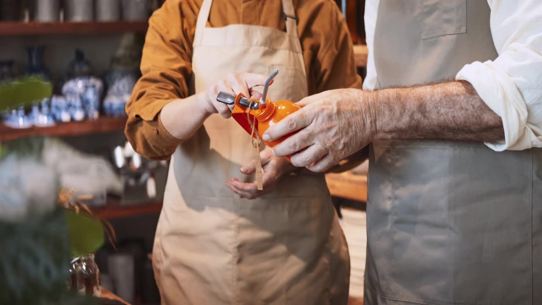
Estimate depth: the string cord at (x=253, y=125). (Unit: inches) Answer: 59.5 inches.
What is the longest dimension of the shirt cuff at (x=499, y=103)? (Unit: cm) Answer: 16.2 centimetres.
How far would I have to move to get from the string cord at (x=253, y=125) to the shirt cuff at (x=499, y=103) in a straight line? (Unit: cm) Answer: 44.2 centimetres.
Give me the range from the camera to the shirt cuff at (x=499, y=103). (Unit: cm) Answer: 133.3 centimetres.
